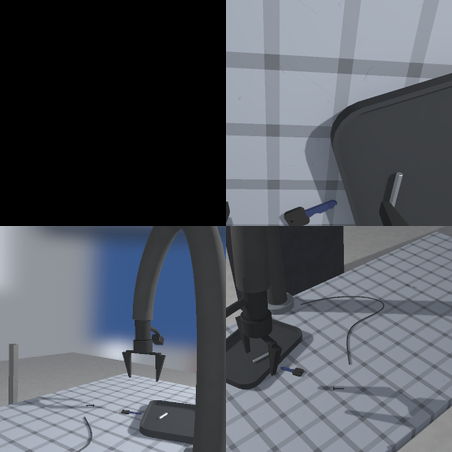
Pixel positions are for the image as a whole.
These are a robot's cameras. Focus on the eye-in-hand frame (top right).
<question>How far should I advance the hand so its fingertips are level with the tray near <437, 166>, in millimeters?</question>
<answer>About 78 millimeters</answer>
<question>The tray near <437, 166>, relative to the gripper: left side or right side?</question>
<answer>Right</answer>
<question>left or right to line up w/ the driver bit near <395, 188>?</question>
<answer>Right</answer>
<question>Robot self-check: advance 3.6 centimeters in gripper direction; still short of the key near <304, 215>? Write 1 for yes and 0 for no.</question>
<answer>1</answer>
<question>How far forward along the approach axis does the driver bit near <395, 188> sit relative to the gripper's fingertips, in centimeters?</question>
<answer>About 6.9 centimeters</answer>
